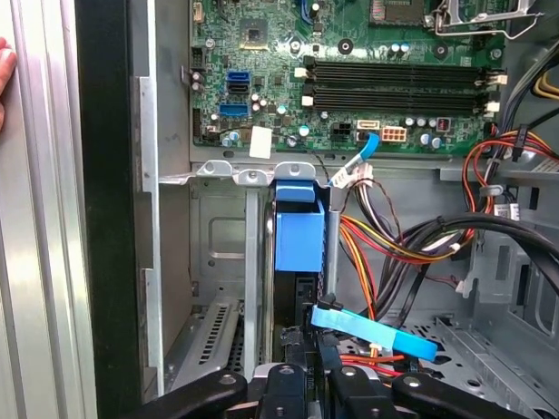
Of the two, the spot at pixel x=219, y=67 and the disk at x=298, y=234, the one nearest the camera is the disk at x=298, y=234.
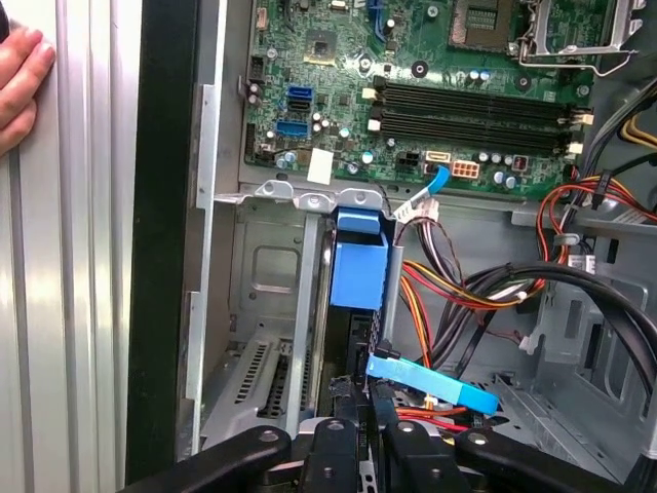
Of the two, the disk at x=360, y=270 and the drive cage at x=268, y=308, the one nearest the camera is the disk.
